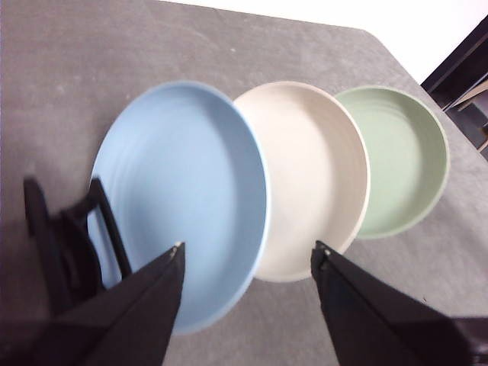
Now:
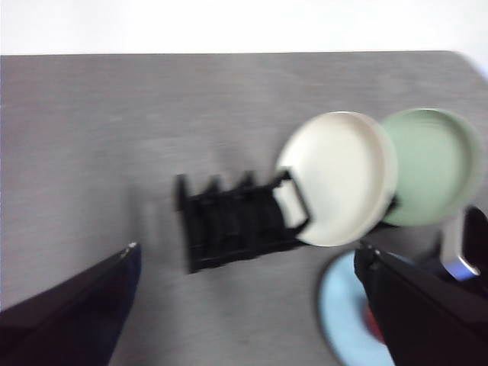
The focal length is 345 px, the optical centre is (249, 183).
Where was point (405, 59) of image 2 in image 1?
[322, 33]
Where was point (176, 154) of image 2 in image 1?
[24, 137]
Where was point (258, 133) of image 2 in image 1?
hidden
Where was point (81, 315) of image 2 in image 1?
on the gripper
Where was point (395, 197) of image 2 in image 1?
hidden
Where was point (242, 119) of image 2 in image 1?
[135, 87]
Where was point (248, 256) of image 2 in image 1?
hidden
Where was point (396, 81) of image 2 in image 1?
[316, 56]
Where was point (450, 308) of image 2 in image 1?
on the gripper
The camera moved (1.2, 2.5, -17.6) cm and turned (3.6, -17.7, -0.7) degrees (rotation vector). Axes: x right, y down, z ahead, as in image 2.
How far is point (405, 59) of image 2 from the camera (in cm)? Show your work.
In image 1: (322, 33)
Lens distortion: small
Corrected for the turn = (322, 33) rotated by (-3.6, 17.7, 0.7) degrees = (444, 43)
Shift in x = 444 - 405 = 39 px
Pixels from centre = 444 - 249 = 195 px
Depth = (focal length * move right - pixels from centre * move ahead) / shift = (345 * 1.2 - 195 * (-17.6)) / 39 = (414 - (-3432)) / 39 = 3846 / 39 = 98.6 cm
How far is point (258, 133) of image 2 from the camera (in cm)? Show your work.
In image 1: hidden, so can't triangulate
Depth by eye: about 69.0 cm
